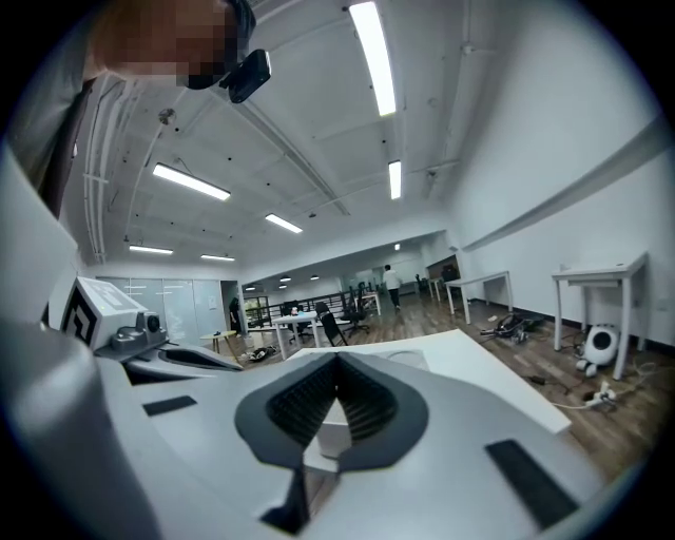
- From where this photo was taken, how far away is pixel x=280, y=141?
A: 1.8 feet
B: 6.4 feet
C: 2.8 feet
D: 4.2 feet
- B
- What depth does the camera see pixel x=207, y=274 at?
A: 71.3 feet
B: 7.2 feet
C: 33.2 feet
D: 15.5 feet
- D
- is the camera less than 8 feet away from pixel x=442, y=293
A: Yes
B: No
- B
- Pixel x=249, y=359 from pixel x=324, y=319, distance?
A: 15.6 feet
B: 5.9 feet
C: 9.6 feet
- B
